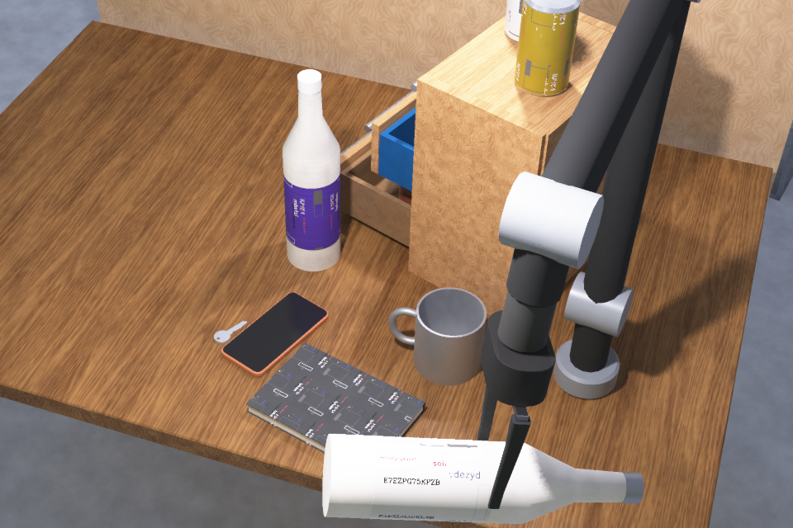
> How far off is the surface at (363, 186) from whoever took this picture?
approximately 172 cm
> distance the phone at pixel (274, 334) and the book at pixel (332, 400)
approximately 14 cm
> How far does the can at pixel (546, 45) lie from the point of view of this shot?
approximately 143 cm
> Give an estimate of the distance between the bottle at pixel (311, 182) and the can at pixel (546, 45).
approximately 37 cm
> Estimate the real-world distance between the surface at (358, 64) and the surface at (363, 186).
approximately 44 cm
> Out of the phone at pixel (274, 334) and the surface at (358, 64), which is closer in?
the phone at pixel (274, 334)
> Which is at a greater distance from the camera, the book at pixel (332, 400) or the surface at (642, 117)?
the book at pixel (332, 400)
